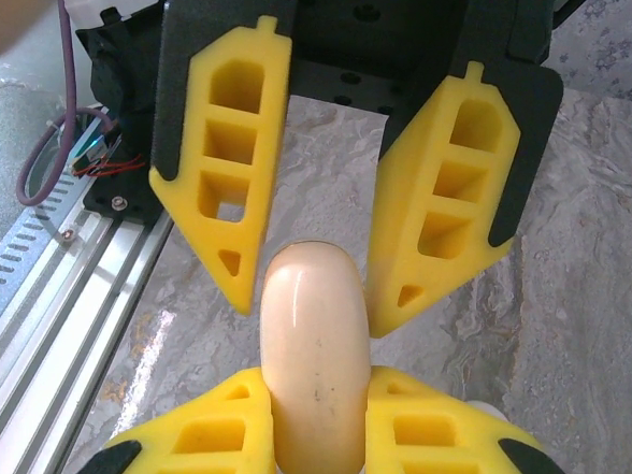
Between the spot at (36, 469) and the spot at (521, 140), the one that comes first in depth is the spot at (521, 140).
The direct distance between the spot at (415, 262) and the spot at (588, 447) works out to thirty-three centimetres.
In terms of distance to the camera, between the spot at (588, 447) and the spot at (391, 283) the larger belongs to the spot at (588, 447).
